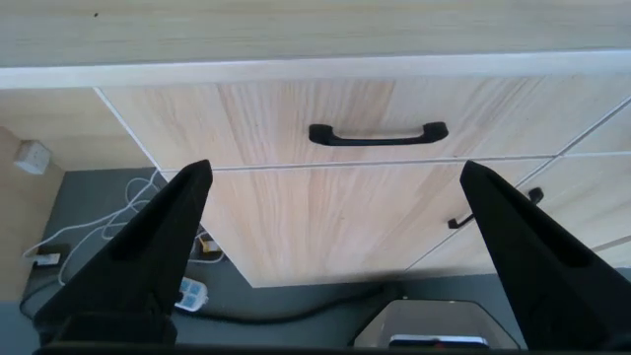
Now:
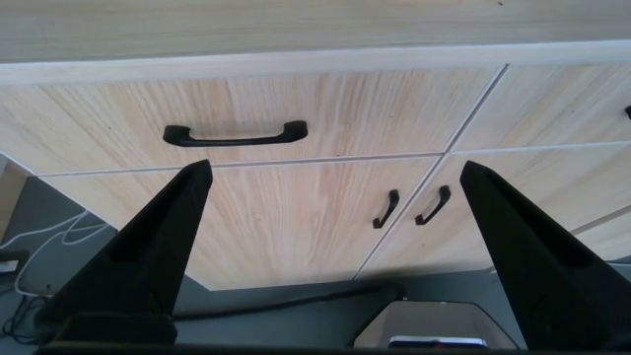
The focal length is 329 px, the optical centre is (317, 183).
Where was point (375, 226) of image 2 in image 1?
[451, 226]
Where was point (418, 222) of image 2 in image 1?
hidden
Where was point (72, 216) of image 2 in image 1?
[114, 211]
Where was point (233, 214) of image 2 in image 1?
[321, 213]
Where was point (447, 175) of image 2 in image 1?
[545, 177]
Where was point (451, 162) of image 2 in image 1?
[557, 164]
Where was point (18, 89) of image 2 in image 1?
[195, 86]
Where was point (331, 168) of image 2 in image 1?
[442, 168]
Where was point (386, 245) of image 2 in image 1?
[447, 245]
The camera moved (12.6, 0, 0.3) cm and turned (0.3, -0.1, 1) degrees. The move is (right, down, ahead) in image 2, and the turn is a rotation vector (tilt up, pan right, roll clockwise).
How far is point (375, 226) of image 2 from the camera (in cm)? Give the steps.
In image 1: (451, 226)
Lens distortion: small
With the camera's turn undone = (451, 226) rotated by (-0.3, 0.1, -1) degrees = (453, 225)
Disparity in x = 453 - 375 = 78 px
Pixels from centre = 453 - 317 = 136 px
Depth = (focal length · move right - pixels from centre · move ahead) / disparity = (329 · 12.6 - 136 · 0.3) / 78 = (4145.4 - 40.8) / 78 = 4104.6 / 78 = 52.6 cm
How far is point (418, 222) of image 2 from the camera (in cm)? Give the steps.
In image 1: hidden, so can't triangulate
Depth by eye ≈ 53.2 cm
